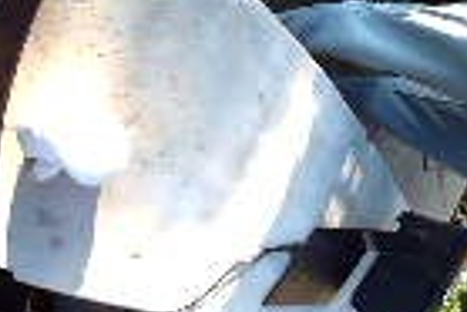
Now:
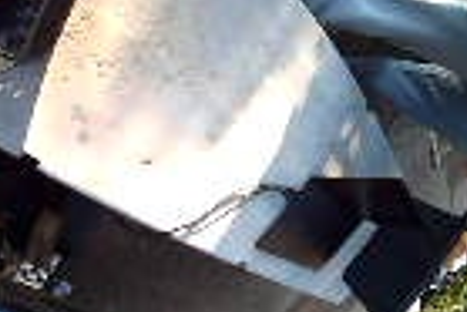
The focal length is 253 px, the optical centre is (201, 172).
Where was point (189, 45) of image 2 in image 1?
[168, 116]
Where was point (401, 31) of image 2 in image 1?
[406, 64]
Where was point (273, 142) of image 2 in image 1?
[275, 202]
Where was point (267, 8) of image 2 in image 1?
[255, 53]
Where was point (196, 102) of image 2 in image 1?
[184, 181]
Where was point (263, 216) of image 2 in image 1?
[268, 275]
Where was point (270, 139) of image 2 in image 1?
[270, 200]
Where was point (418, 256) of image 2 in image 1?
[425, 275]
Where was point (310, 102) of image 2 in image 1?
[311, 150]
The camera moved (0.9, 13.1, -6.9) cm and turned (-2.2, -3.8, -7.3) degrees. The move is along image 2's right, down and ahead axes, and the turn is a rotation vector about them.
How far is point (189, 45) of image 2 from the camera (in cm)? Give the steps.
Match in image 1: (168, 116)
Lens distortion: too large to triangulate
Depth ≈ 42.5 cm
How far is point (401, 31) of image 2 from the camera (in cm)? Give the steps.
Match in image 1: (406, 64)
Lens distortion: too large to triangulate
Depth ≈ 39.1 cm
